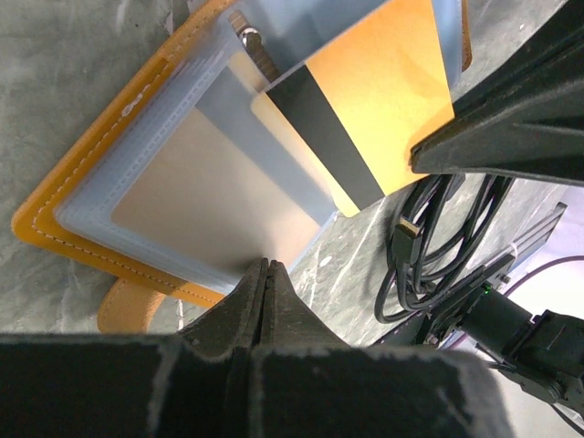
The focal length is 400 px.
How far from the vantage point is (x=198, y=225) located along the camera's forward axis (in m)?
0.117

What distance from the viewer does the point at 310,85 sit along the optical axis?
11.1cm

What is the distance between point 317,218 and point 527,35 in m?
0.183

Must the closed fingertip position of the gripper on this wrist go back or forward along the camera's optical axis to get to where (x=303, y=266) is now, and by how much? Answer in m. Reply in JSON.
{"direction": "forward", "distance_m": 0.053}

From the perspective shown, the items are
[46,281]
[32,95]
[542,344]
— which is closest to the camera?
[32,95]

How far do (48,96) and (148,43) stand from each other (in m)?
0.027

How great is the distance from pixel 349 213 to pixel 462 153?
0.051 meters

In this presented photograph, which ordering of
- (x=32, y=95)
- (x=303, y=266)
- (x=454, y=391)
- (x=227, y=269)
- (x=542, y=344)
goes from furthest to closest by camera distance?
(x=542, y=344) > (x=303, y=266) > (x=227, y=269) > (x=32, y=95) > (x=454, y=391)

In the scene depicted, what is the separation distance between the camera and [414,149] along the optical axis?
0.150m

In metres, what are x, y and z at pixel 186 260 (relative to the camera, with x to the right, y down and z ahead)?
(-0.033, 0.013, 0.121)

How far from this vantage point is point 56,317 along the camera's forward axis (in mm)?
121

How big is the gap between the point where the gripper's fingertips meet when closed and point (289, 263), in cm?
1.5

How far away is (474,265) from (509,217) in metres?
0.064

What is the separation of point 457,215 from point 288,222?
8.42 inches

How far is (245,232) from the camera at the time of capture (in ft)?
0.436

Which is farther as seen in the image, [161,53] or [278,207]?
[278,207]

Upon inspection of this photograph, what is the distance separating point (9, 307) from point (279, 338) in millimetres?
84

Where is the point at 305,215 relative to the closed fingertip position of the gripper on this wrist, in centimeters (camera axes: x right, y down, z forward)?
(1.4, -2.0, 0.3)

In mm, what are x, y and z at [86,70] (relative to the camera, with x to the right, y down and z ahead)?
(-49, -35, 92)

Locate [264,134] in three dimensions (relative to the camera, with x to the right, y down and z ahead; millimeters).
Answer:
(-8, -25, 116)

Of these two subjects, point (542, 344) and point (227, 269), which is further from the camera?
point (542, 344)

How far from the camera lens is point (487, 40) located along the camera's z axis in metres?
0.206

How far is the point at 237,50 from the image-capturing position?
0.322 feet

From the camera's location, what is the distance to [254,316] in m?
0.091

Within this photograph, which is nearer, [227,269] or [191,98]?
[191,98]

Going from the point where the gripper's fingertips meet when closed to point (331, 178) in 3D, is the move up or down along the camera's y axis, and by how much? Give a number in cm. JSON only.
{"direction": "up", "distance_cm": 3.4}

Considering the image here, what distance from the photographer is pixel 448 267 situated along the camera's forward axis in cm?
32.1
